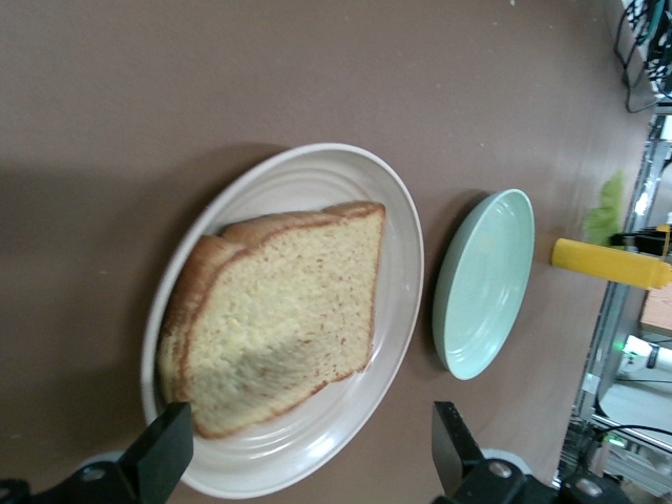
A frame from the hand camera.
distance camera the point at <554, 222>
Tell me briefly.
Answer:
About 61.9 cm from the camera.
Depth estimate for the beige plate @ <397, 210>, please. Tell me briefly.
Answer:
Around 26.8 cm.
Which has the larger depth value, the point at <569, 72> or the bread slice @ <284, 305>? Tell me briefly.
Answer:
The point at <569, 72>, by depth.
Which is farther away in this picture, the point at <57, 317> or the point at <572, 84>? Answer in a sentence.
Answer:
The point at <572, 84> is more distant.
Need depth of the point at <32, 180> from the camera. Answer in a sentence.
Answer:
I'd say 13.9 cm.
